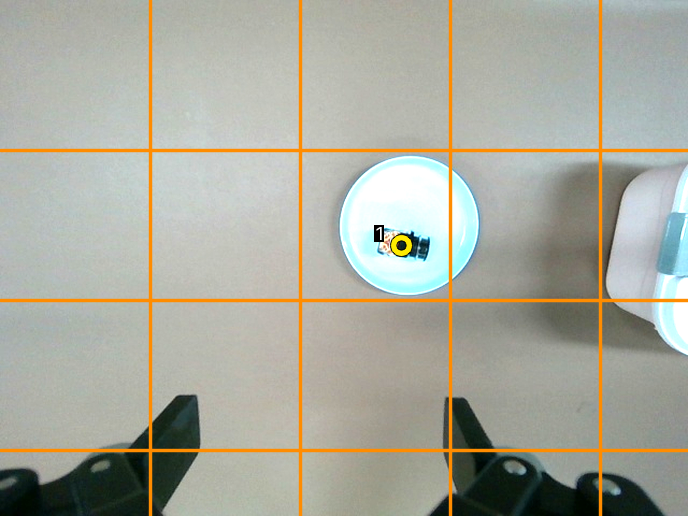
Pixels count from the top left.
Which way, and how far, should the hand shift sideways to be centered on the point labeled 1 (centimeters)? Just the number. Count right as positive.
8.1

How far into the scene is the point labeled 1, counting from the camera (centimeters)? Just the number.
55.1

